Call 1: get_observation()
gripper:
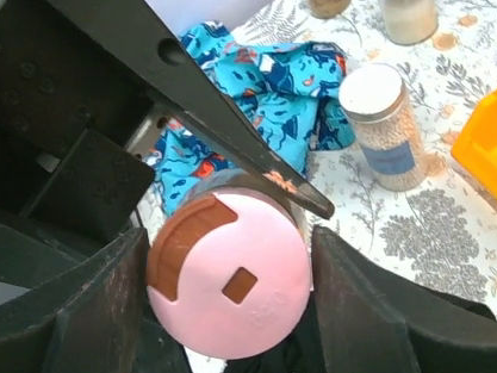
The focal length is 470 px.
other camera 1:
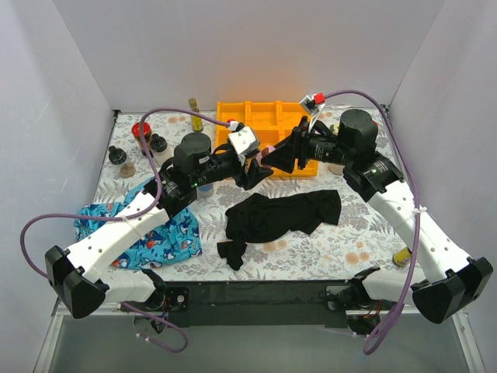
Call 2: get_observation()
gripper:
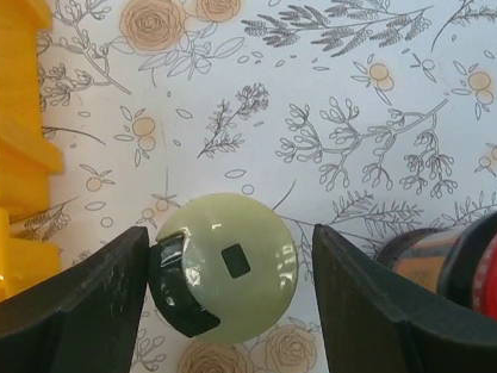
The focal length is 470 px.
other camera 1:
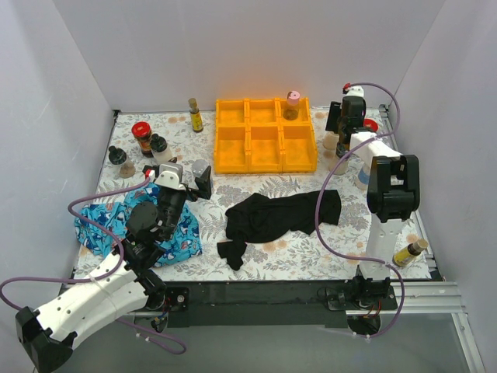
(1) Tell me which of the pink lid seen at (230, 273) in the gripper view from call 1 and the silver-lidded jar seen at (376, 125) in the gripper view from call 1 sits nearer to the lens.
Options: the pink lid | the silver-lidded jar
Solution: the pink lid
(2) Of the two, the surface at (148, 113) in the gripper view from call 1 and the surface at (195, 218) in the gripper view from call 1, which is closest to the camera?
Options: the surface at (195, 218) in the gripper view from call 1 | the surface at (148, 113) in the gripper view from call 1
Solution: the surface at (195, 218) in the gripper view from call 1
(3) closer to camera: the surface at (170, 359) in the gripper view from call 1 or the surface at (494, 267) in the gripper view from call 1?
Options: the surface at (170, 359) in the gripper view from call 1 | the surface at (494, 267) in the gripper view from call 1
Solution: the surface at (494, 267) in the gripper view from call 1
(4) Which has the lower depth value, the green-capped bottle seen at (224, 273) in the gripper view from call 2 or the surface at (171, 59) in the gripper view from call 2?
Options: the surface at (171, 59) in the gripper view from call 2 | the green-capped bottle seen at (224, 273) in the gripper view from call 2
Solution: the green-capped bottle seen at (224, 273) in the gripper view from call 2
